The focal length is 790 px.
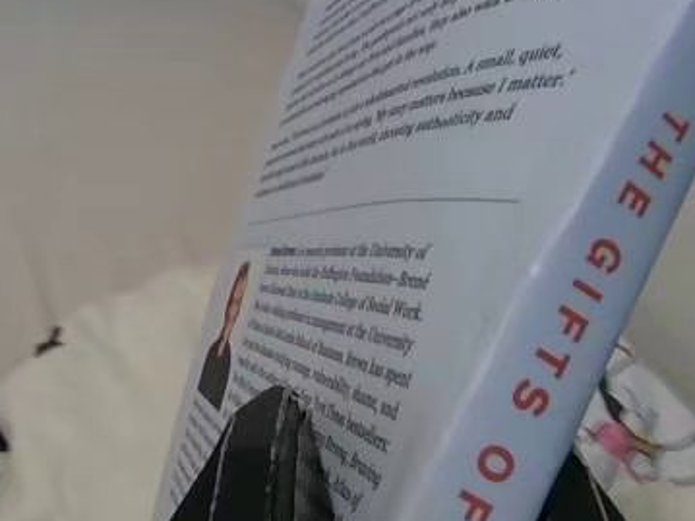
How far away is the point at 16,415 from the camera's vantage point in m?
0.500

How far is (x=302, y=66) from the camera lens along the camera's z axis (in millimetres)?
208

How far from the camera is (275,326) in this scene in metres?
0.148

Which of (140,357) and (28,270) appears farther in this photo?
(28,270)

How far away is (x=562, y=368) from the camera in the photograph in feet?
0.235

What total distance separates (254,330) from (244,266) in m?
0.033

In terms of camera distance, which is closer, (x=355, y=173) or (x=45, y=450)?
(x=355, y=173)

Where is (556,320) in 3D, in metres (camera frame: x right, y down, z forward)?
(0.019, 0.006, 0.072)

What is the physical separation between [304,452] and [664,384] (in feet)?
1.642

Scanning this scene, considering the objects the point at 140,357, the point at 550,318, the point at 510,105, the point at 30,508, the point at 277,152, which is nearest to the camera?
the point at 550,318

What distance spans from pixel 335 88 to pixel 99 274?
0.527 metres

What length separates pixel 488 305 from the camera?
0.078 meters

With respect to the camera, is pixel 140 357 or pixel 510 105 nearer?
pixel 510 105

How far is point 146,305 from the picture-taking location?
1.924 feet

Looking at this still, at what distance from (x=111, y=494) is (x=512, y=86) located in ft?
1.381

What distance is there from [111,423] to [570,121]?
1.524 feet

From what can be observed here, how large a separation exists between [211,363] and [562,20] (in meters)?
0.118

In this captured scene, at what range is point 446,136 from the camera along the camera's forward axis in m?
0.116

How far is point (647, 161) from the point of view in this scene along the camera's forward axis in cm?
7.6

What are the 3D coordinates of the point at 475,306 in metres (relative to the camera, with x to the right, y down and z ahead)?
(0.013, 0.005, 0.081)

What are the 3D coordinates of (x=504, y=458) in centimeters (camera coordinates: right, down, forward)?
(1.4, 1.8, 7.0)

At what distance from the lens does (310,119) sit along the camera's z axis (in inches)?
7.28

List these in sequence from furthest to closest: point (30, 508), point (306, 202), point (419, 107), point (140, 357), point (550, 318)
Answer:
point (140, 357), point (30, 508), point (306, 202), point (419, 107), point (550, 318)
